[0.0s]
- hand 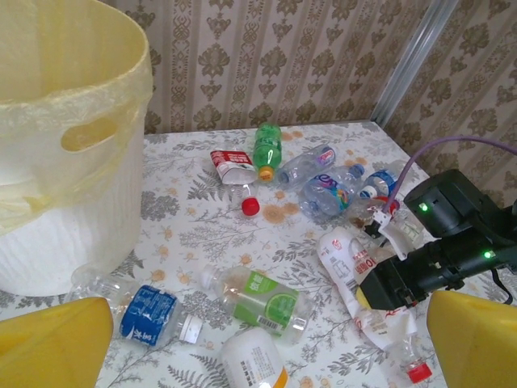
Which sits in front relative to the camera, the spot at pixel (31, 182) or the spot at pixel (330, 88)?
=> spot at pixel (31, 182)
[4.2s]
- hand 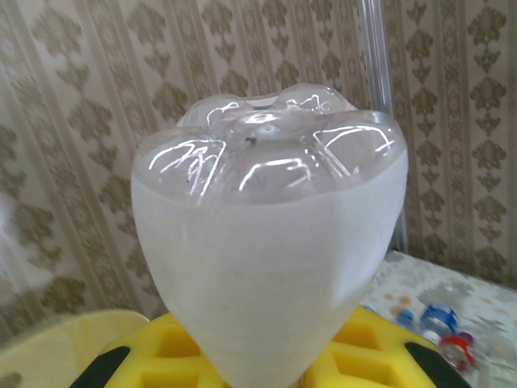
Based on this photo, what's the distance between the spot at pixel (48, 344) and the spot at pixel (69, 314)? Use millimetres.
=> 120
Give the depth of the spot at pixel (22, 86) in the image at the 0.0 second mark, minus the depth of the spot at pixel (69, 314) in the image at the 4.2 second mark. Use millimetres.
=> -128
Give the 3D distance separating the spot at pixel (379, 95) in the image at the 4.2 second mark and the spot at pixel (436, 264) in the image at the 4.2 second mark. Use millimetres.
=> 517
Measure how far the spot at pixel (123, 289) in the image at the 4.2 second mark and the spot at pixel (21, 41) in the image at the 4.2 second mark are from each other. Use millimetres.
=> 438
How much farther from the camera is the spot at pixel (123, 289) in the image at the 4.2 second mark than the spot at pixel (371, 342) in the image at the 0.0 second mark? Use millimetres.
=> 122
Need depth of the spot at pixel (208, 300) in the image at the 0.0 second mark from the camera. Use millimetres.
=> 458
